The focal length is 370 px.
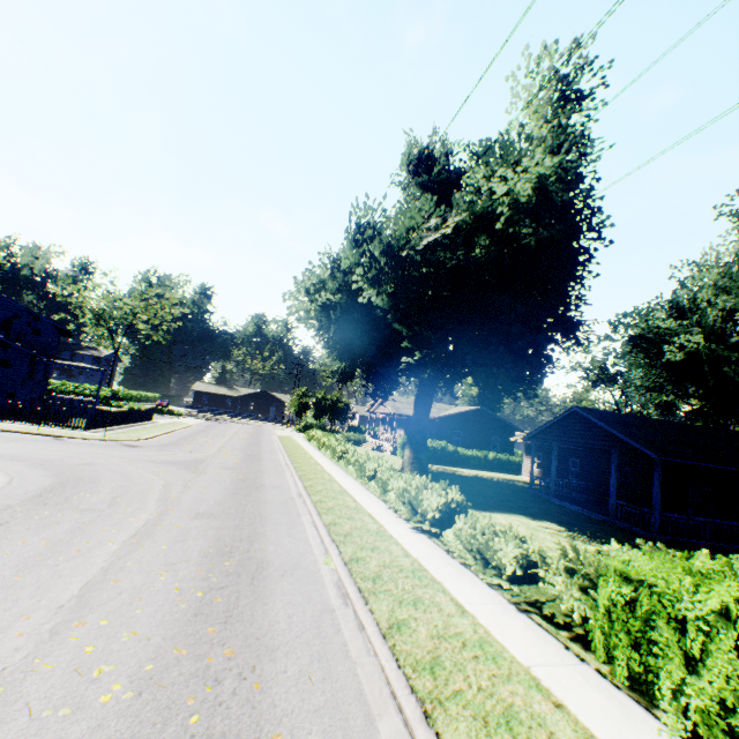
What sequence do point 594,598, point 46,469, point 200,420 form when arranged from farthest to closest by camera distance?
point 200,420, point 46,469, point 594,598

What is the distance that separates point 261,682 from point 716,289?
39.1 metres

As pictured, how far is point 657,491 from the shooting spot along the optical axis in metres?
16.1

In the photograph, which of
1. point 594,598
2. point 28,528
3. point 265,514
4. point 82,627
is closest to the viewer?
point 82,627

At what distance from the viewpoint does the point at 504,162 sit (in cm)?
1808

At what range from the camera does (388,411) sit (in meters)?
42.2

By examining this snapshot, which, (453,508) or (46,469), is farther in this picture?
(46,469)

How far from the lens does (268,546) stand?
8758mm

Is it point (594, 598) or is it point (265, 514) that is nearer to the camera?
point (594, 598)

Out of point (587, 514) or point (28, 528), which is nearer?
point (28, 528)

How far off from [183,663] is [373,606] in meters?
3.06

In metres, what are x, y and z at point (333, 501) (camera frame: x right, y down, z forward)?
(-1.36, 4.94, 13.81)

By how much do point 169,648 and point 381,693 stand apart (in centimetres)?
277

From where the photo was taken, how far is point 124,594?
5.85m

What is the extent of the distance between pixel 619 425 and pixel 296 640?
19.7 meters

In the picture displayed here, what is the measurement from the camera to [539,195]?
16.9 m

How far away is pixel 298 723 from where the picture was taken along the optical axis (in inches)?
155

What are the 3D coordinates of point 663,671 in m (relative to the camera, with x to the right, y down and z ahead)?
(3.89, 4.00, 4.89)

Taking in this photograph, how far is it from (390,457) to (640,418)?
831 inches

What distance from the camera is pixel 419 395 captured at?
26.6 metres

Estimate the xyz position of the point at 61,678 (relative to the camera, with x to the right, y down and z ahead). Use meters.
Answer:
(-3.37, 3.38, 4.05)

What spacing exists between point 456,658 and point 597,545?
11.1 meters

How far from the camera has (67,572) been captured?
6.25 metres
